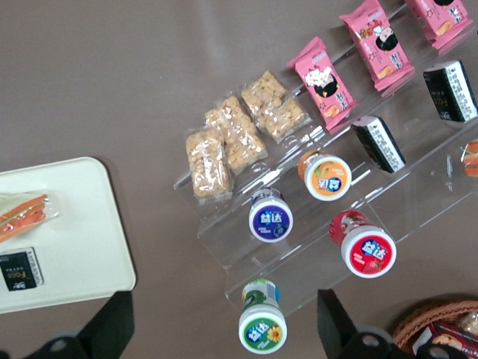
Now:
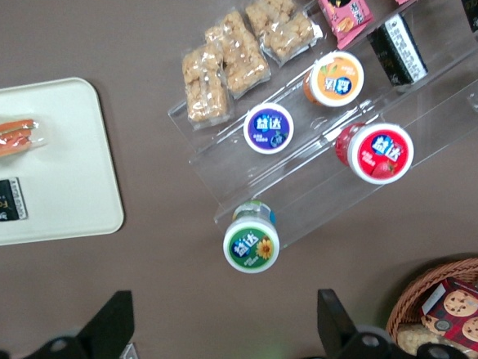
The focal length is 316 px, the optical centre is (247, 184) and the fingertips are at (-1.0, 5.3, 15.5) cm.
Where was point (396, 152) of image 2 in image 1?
[382, 252]
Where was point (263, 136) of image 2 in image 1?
[267, 229]
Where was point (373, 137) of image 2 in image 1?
[362, 242]
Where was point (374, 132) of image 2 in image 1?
[363, 237]
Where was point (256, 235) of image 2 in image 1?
[266, 324]
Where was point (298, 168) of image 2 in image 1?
[299, 252]
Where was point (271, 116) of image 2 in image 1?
[273, 212]
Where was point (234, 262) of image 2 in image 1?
[249, 346]
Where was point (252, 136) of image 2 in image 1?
[257, 229]
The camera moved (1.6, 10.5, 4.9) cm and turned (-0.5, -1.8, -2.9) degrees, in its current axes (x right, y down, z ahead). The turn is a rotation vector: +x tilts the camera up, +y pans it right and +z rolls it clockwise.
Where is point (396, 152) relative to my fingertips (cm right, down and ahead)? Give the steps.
In image 1: (382, 252)
Lens distortion: small
With the camera's turn undone = (382, 252) rotated by (0.5, 1.8, 2.9) degrees = (390, 257)
Parallax in y = 257 - 152 = 105 px
Pixels from centre = 257 - 184 = 73 px
Depth = (focal length * move down - pixels from centre * move ahead) / parallax = (316 * 10.5 - 73 * 4.9) / 105 = (3318 - 357.7) / 105 = 2960.3 / 105 = 28.2 cm
Right of the camera = (x - centre x) * depth / focal length = (396 - 247) * 28.2 / 316 = 13.3 cm
Down from the camera = (y - centre y) * depth / focal length = (152 - 184) * 28.2 / 316 = -2.9 cm
Offset = (right, down, depth) - fingertips = (13.3, -2.9, 28.2) - (-1.0, 5.3, 15.5) = (14.3, -8.2, 12.7) cm
Would closing now pinch that exact spot? no
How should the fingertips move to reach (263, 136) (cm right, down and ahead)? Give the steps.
In image 1: (267, 229)
Lens distortion: small
With the camera's turn undone = (267, 229) rotated by (0.5, 1.8, 2.9) degrees = (275, 228)
Parallax in y = 228 - 136 = 92 px
Pixels from centre = 228 - 184 = 44 px
Depth = (focal length * move down - pixels from centre * move ahead) / parallax = (316 * 10.5 - 44 * 4.9) / 92 = (3318 - 215.6) / 92 = 3102.4 / 92 = 33.7 cm
Right of the camera = (x - centre x) * depth / focal length = (263 - 247) * 33.7 / 316 = 1.7 cm
Down from the camera = (y - centre y) * depth / focal length = (136 - 184) * 33.7 / 316 = -5.1 cm
Offset = (right, down, depth) - fingertips = (1.7, -5.1, 33.7) - (-1.0, 5.3, 15.5) = (2.7, -10.4, 18.2) cm
Would closing now pinch that exact spot? no
